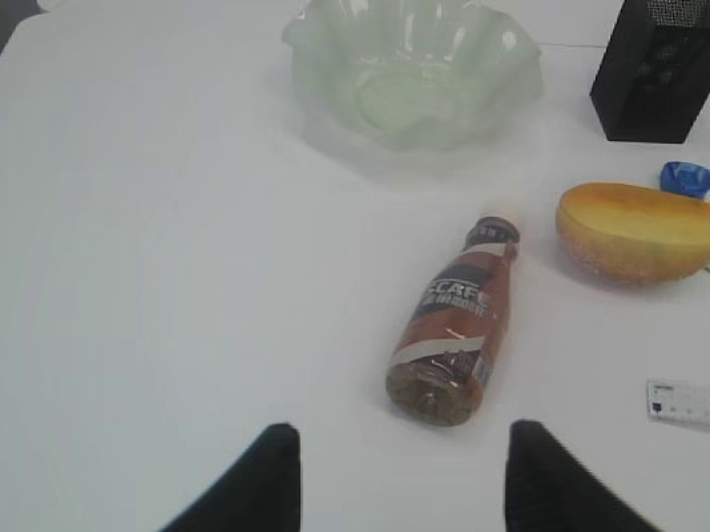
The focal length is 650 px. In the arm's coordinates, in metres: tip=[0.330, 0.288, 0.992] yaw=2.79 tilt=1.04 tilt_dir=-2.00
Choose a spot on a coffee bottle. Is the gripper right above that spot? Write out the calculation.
Coffee bottle: pixel (454, 337)
Spot straight below the gripper: below the image
Error right in the image ≈ 0.054 m
Error up in the image ≈ 0.156 m
Image right, in the arm's axes = (cos(yaw), sin(yaw)) = (cos(2.79), sin(2.79)) = (-0.939, 0.344)
Image up, in the arm's axes = (-sin(yaw), cos(yaw)) = (-0.344, -0.939)
Move = error right × image right + error up × image up = 0.054 × (-0.939, 0.344) + 0.156 × (-0.344, -0.939) = (-0.104, -0.128) m
Goal = tip + move = (0.330, 0.288) + (-0.104, -0.128) = (0.226, 0.160) m
Distance to move = √((-0.104)² + (-0.128)²) = 0.165 m
Lined up (within 0.02 m)? 0.165 ≥ 0.02, so no
